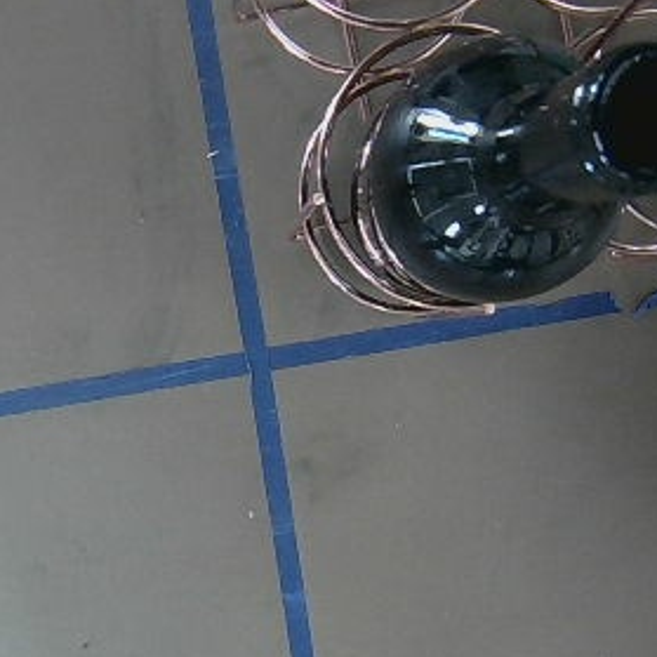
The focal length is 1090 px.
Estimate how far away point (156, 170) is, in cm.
44.7
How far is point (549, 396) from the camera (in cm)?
46.4
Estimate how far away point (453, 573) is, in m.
0.47
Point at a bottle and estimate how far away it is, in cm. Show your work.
Position in the image: (505, 161)
Endpoints: (536, 293), (546, 49)
Size in the image = sqrt((546 - 536)^2 + (293 - 49)^2) = 244 px
True size ≈ 6.4 cm
Distance = focal length * true size / size in the image = 1090 * 6.4 / 244 = 28.6 cm
